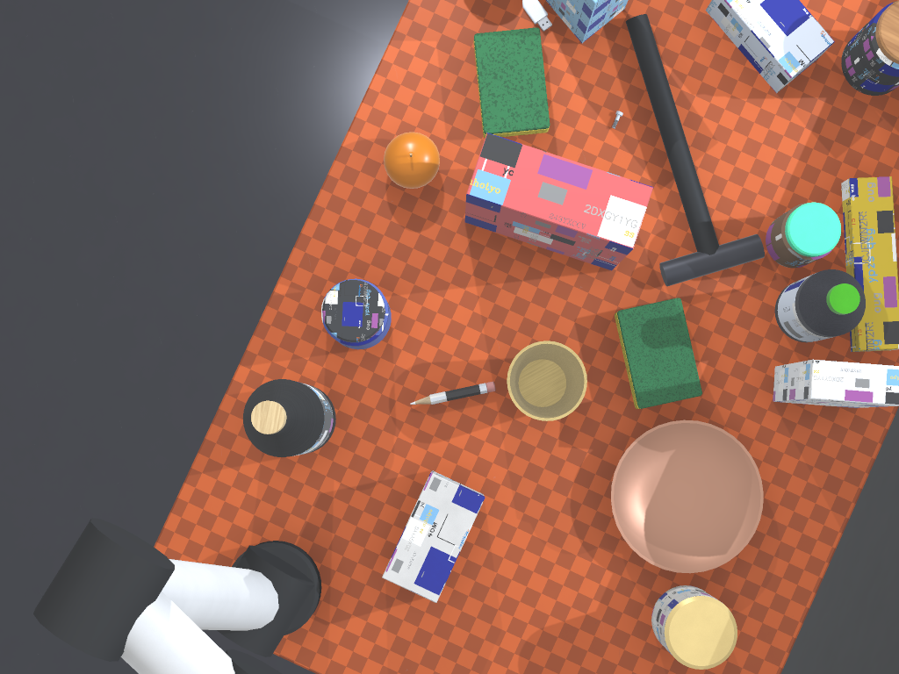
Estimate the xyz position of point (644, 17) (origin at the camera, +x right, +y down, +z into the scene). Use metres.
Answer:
(0.213, -0.348, 1.676)

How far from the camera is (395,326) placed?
1.681 m

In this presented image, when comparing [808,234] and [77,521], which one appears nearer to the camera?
[808,234]

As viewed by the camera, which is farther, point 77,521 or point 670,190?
point 77,521

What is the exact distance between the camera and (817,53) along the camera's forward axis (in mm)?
1619

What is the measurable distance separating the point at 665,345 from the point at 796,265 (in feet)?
0.544

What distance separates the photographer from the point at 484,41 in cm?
166.9

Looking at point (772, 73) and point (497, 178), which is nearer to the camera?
point (497, 178)

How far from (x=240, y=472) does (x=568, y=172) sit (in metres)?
0.497

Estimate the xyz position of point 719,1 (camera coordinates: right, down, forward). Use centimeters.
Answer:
(28.8, -35.8, 164.1)

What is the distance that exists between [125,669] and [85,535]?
57.27 inches

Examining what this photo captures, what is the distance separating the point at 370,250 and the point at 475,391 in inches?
7.62

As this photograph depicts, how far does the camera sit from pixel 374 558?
1.667m

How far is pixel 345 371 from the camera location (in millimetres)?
1678

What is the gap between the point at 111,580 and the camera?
1155 millimetres

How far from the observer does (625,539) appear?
1636 mm

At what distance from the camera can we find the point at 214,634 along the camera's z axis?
255.2 cm

